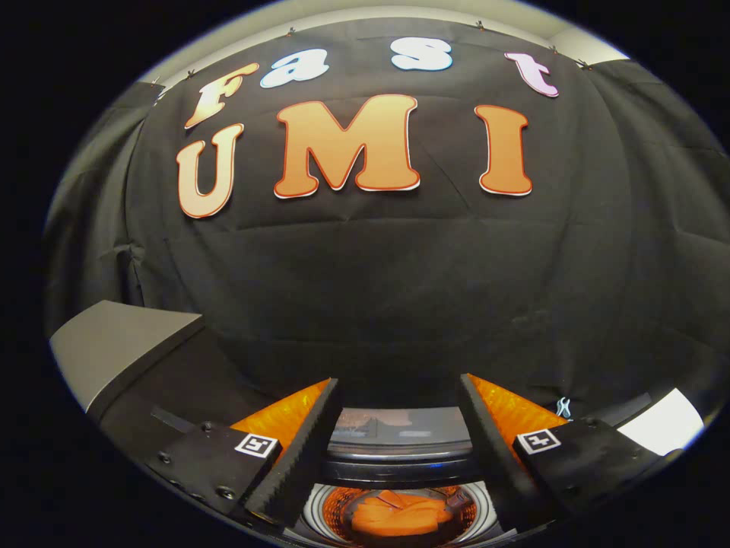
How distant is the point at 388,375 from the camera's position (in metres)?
0.73

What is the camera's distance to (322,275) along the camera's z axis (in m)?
0.65

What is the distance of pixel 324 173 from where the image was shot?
56.9 cm

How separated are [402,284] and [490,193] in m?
0.36

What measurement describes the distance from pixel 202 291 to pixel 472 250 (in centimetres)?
87.5

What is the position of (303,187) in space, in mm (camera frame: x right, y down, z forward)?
(-166, -253, 583)

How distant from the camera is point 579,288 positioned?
0.58 metres

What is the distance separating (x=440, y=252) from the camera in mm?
604

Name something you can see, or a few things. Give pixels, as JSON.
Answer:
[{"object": "washing machine", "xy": [394, 450]}]

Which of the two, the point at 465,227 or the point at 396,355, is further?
the point at 396,355

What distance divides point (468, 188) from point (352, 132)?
0.34m

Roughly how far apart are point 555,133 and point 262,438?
0.93m

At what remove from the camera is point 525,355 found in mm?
675

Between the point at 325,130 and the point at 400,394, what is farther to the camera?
the point at 400,394

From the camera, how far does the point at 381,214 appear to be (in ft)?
1.94

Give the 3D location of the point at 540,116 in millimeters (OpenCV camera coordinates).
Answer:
(513, -583, 443)

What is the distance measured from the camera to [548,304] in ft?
2.01
